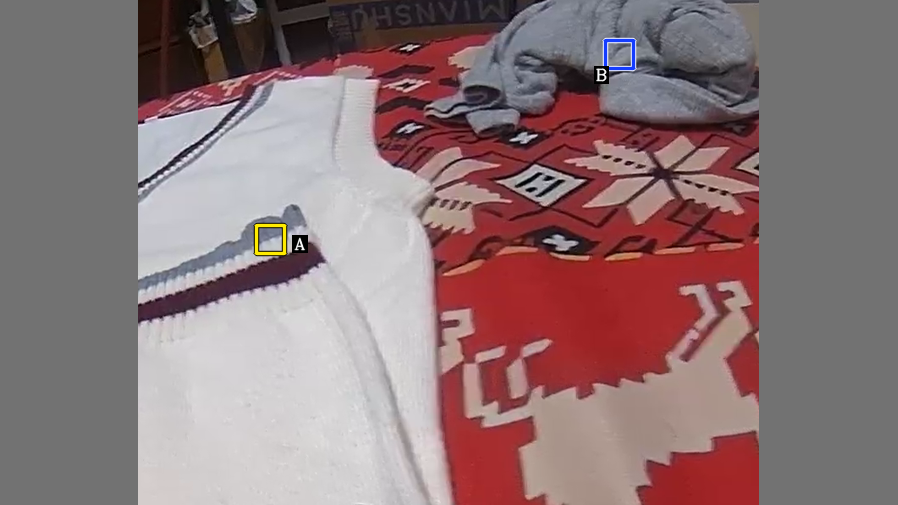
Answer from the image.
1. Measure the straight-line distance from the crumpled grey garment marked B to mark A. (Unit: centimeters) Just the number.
24.3
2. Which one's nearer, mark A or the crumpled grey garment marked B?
mark A
